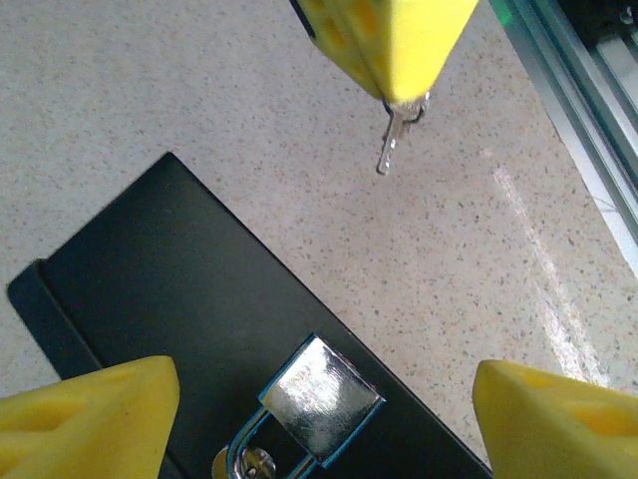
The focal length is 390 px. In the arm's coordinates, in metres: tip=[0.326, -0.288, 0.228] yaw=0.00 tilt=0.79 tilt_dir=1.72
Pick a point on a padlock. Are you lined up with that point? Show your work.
Padlock: at (319, 397)
Where the gripper would land, going straight down: (336, 378)
Gap right in the image ≈ -0.005 m
Gap up in the image ≈ -0.005 m
Image right, in the arm's axes = (cos(yaw), sin(yaw)) = (cos(0.00), sin(0.00)) = (1.000, 0.000)
Image up, in the arm's axes = (-sin(yaw), cos(yaw)) = (0.000, 1.000)
Move = gap right × image right + gap up × image up = -0.005 × (1.000, 0.000) + (-0.005) × (0.000, 1.000) = (-0.005, -0.005) m
New position = tip + move = (0.326, -0.288) + (-0.005, -0.005) = (0.321, -0.293) m
Length of the move = √((-0.005)² + (-0.005)²) = 0.007 m
Lined up (within 0.02 m)? 0.007 < 0.02, so yes
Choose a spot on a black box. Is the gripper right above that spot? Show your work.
Black box: at (150, 289)
Where the gripper would land, going straight down: (336, 378)
Gap right in the image ≈ -0.071 m
Gap up in the image ≈ 0.030 m
Image right, in the arm's axes = (cos(yaw), sin(yaw)) = (cos(0.00), sin(0.00)) = (1.000, 0.000)
Image up, in the arm's axes = (-sin(yaw), cos(yaw)) = (0.000, 1.000)
Move = gap right × image right + gap up × image up = -0.071 × (1.000, 0.000) + 0.030 × (0.000, 1.000) = (-0.071, 0.030) m
New position = tip + move = (0.326, -0.288) + (-0.071, 0.030) = (0.255, -0.258) m
Length of the move = √((-0.071)² + 0.030²) = 0.077 m
Lined up (within 0.02 m)? 0.077 ≥ 0.02, so no
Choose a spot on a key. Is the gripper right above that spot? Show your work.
Key: at (390, 146)
Where the gripper would land, going straight down: (336, 378)
Gap right in the image ≈ 0.019 m
Gap up in the image ≈ 0.073 m
Image right, in the arm's axes = (cos(yaw), sin(yaw)) = (cos(0.00), sin(0.00)) = (1.000, 0.000)
Image up, in the arm's axes = (-sin(yaw), cos(yaw)) = (0.000, 1.000)
Move = gap right × image right + gap up × image up = 0.019 × (1.000, 0.000) + 0.073 × (0.000, 1.000) = (0.019, 0.073) m
New position = tip + move = (0.326, -0.288) + (0.019, 0.073) = (0.345, -0.215) m
Length of the move = √(0.019² + 0.073²) = 0.075 m
Lined up (within 0.02 m)? 0.075 ≥ 0.02, so no
